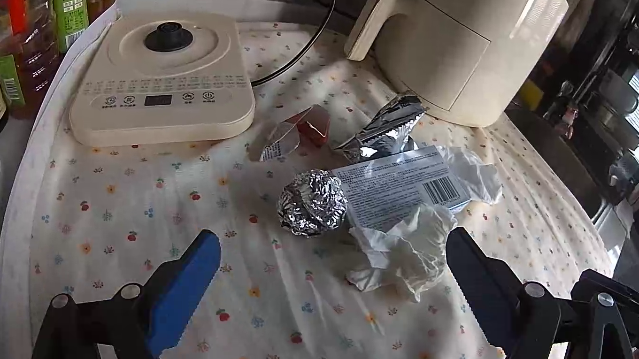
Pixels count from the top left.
the foil ball_width (cm) = 5
viewer distance to the foil ball (cm) = 18
